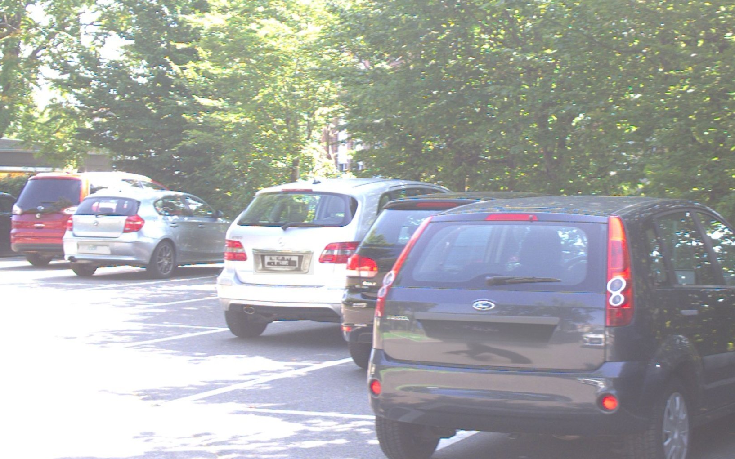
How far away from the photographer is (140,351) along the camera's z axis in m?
14.5

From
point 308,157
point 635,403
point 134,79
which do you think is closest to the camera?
point 635,403

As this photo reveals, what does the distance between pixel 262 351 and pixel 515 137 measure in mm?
4195

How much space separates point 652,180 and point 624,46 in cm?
164

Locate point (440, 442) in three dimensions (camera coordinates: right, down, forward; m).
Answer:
(0.39, 1.15, 8.38)

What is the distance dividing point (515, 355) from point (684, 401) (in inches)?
34.5

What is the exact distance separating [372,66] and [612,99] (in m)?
7.37

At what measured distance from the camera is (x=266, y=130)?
25458mm

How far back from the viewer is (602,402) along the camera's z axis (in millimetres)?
7453

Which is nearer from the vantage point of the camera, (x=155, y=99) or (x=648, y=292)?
(x=648, y=292)

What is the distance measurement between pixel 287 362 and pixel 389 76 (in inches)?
264

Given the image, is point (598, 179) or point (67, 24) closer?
point (598, 179)

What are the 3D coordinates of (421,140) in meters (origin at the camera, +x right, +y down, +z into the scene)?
(0.73, -1.19, 20.81)

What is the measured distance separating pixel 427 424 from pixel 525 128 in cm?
923

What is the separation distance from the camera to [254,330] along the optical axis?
50.3 ft

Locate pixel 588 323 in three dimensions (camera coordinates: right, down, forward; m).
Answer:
(1.07, 0.45, 7.48)

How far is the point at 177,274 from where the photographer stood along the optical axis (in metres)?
25.0

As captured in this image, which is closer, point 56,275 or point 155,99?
point 56,275

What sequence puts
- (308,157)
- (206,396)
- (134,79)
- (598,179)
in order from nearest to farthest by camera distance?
(206,396) < (598,179) < (308,157) < (134,79)

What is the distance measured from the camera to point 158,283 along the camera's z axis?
23.8 metres

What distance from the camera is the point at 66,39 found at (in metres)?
38.6

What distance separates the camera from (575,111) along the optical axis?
1636cm

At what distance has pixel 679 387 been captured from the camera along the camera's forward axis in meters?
7.43
